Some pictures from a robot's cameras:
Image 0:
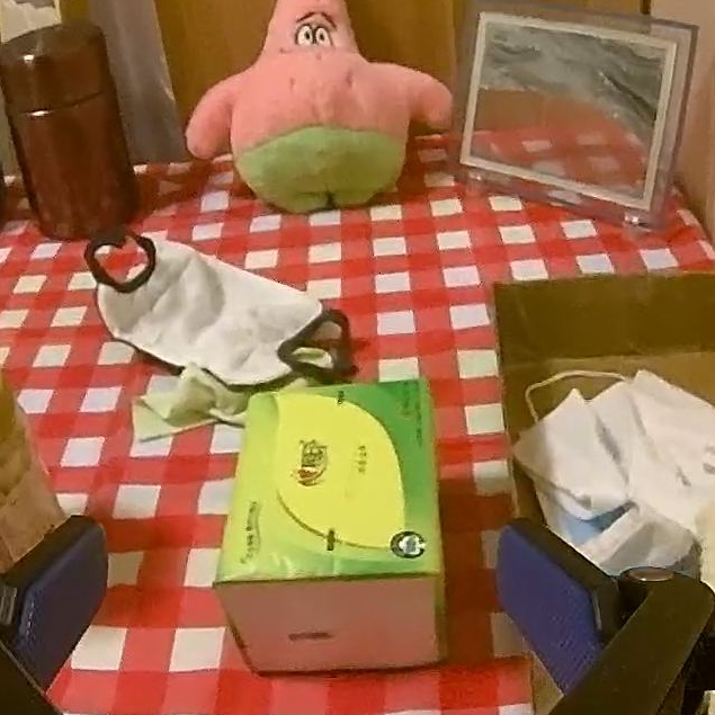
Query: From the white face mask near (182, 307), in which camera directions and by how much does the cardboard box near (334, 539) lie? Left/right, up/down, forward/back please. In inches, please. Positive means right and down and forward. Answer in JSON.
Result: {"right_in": 4.1, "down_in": 4.2, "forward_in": -10.9}
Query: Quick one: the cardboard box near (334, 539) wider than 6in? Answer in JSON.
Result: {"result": false}
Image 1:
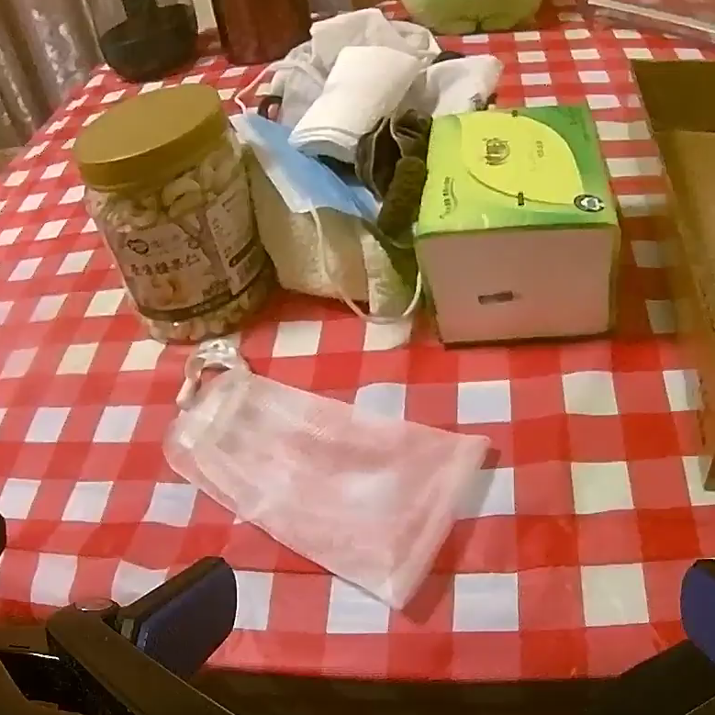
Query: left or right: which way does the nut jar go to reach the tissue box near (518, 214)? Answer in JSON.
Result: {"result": "right"}
